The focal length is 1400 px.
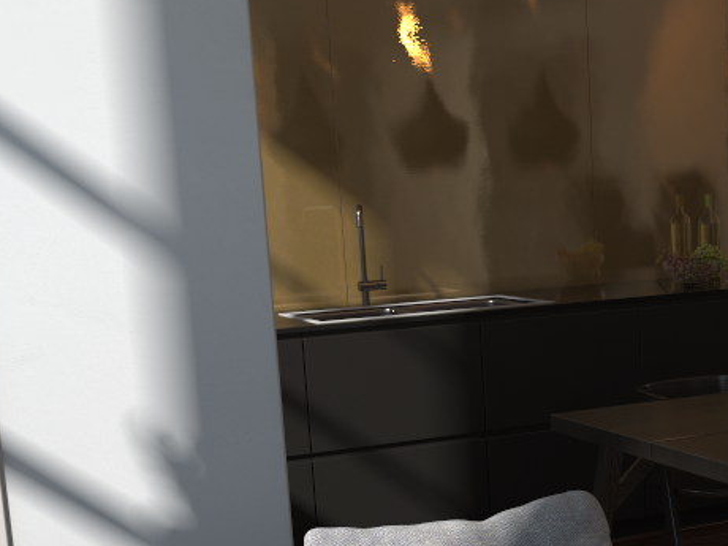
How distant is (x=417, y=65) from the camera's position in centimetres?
545

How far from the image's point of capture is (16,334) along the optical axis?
87.1 inches

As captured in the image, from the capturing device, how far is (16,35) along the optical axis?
2.21 meters

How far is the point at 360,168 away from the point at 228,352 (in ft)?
10.2

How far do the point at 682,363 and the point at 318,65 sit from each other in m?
1.72

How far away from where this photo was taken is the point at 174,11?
2280 mm

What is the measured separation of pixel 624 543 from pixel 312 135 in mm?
1889

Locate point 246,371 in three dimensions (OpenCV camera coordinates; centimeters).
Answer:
(-19, 16, 233)

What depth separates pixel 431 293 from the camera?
18.0 feet

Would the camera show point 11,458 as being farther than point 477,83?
No

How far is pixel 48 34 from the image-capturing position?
87.4 inches

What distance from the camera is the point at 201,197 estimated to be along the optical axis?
2.30 metres

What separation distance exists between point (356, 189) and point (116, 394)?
318 centimetres

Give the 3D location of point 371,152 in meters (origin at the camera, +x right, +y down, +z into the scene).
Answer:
(0.03, -0.45, 5.40)

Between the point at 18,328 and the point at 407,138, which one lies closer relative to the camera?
the point at 18,328

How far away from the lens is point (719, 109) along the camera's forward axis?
5893 mm

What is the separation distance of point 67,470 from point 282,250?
3.08m

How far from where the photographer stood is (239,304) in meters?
2.32

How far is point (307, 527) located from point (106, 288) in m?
2.51

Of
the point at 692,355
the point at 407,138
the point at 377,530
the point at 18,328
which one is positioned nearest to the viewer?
the point at 377,530

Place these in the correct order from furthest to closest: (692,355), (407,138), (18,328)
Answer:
(407,138) → (692,355) → (18,328)

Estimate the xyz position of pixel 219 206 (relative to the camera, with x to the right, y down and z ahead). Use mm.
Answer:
(-228, -102, 2309)

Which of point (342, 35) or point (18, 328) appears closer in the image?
point (18, 328)
